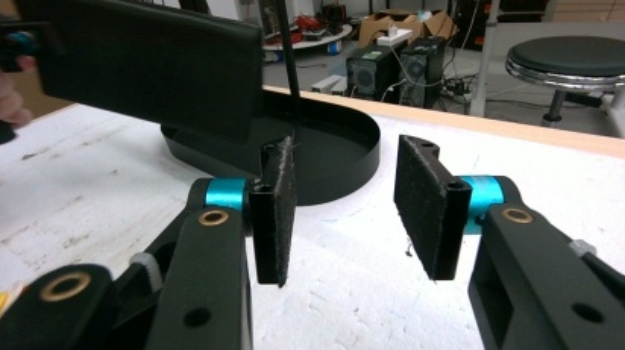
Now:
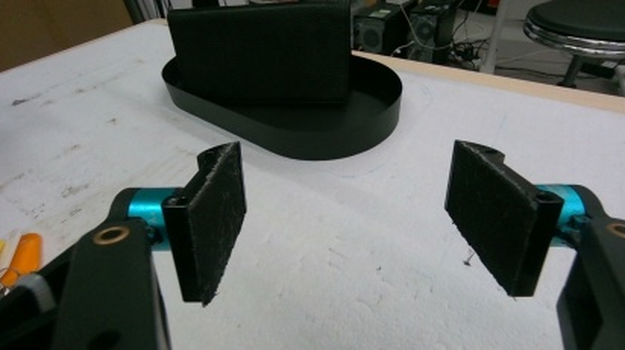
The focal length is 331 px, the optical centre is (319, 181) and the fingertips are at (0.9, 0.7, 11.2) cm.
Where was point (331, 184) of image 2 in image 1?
[314, 228]
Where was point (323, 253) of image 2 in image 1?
[305, 296]
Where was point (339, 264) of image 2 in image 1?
[319, 306]
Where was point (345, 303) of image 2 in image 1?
[323, 345]
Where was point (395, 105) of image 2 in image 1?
[375, 149]
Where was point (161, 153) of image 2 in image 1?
[157, 203]
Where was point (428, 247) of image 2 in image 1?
[403, 288]
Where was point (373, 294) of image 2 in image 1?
[350, 335]
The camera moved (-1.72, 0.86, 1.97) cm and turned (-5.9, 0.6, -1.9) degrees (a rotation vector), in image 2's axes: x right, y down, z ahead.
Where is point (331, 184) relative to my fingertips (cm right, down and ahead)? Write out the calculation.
In image 1: (314, 228)
Lens distortion: small
With the camera's turn undone = (314, 228) rotated by (5.9, -0.6, 1.9) degrees = (310, 193)
Parallax in x = 310 - 331 = -21 px
Pixels from centre = 310 - 319 = -9 px
Depth = (focal length * move right - pixels from centre * move ahead) / parallax = (331 * (-1.72) - (-9) * 1.97) / (-21) = (-569.32 - (-17.73)) / (-21) = -551.59 / (-21) = 26.3 cm
Right of the camera = (x - centre x) * depth / focal length = (331 - 319) * 26.3 / 331 = 1.0 cm
Down from the camera = (y - centre y) * depth / focal length = (184 - 181) * 26.3 / 331 = 0.2 cm
Offset = (right, down, depth) - fingertips = (1.0, 0.2, 26.3) - (0.9, 0.7, 11.2) = (0.1, -0.5, 15.1) cm
Would closing now pinch that exact spot? no
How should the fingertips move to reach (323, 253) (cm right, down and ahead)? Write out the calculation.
In image 1: (305, 296)
Lens distortion: small
With the camera's turn undone = (305, 296) rotated by (5.9, -0.6, 1.9) degrees = (299, 258)
Parallax in x = 299 - 323 = -24 px
Pixels from centre = 299 - 319 = -20 px
Depth = (focal length * move right - pixels from centre * move ahead) / parallax = (331 * (-1.72) - (-20) * 1.97) / (-24) = (-569.32 - (-39.4)) / (-24) = -529.92 / (-24) = 22.1 cm
Right of the camera = (x - centre x) * depth / focal length = (323 - 319) * 22.1 / 331 = 0.3 cm
Down from the camera = (y - centre y) * depth / focal length = (253 - 181) * 22.1 / 331 = 4.8 cm
Offset = (right, down, depth) - fingertips = (0.3, 4.8, 22.1) - (0.9, 0.7, 11.2) = (-0.6, 4.1, 10.9) cm
Would closing now pinch that exact spot? no
